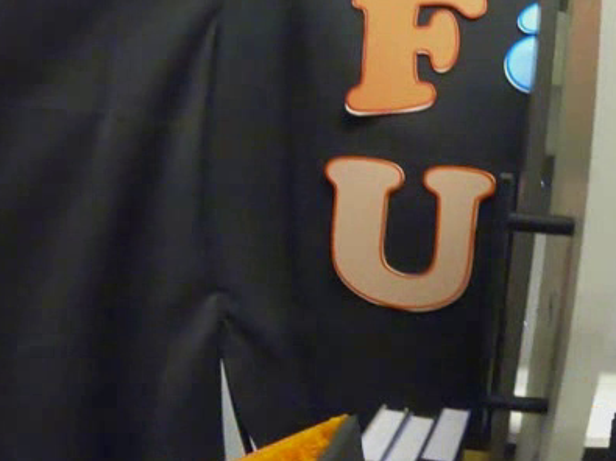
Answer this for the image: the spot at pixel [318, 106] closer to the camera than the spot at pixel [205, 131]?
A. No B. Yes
B
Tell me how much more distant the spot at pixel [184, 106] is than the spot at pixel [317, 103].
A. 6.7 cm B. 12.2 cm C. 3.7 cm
B
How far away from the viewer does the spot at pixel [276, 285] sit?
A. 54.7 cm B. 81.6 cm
B
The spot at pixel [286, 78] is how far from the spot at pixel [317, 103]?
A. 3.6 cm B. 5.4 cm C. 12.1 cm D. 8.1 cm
D
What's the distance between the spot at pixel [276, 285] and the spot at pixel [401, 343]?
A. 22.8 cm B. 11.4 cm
A
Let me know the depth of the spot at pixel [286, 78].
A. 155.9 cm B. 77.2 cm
B
